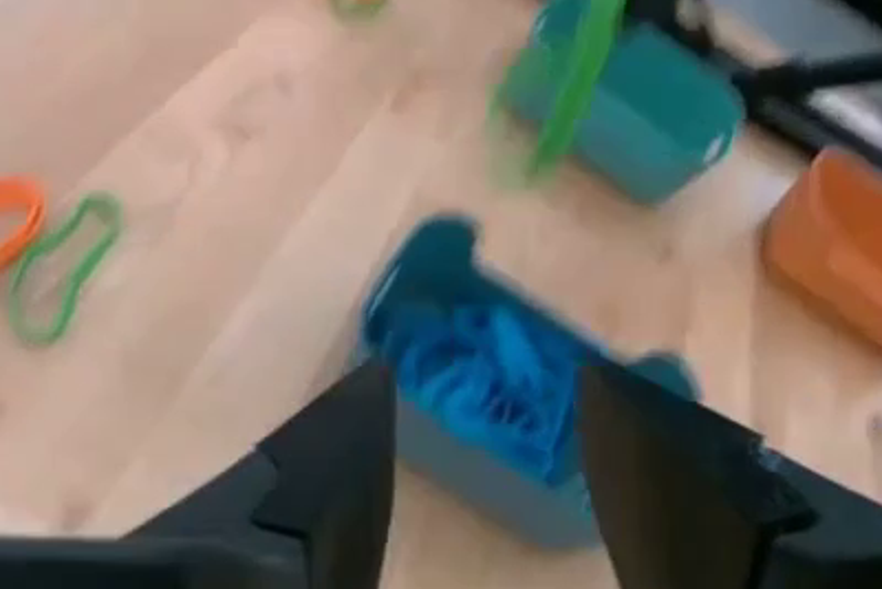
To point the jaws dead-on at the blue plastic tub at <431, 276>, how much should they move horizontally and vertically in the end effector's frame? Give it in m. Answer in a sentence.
To center the blue plastic tub at <431, 276> on the tool axis, the gripper moves 0.006 m left and 0.065 m down.

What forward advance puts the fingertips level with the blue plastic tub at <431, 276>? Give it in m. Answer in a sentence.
Only counting the approach direction, the blue plastic tub at <431, 276> is forward of the fingertip plane by 0.233 m.

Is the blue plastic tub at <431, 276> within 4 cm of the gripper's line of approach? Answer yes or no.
No

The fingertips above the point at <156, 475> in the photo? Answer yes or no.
Yes.

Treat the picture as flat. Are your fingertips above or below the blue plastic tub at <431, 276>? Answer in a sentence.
In the picture, the fingertips are below the blue plastic tub at <431, 276>.

